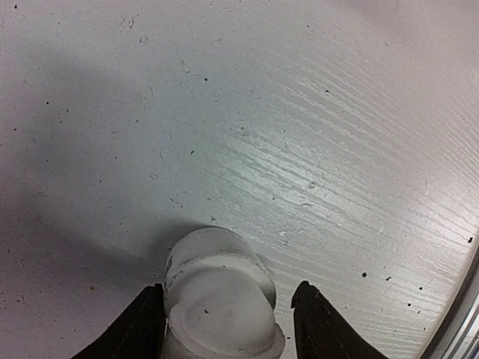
(1) What is the vertical displacement of the white elbow near (217, 289) from the gripper axis in the gripper's own frame?
Solution: 23 mm up.
(2) What left-right shift would put the TCP in line with the white elbow near (217, 289)?
Solution: 5 mm left.
(3) distance from camera to the white elbow near (217, 289)?
Solution: 71 mm.
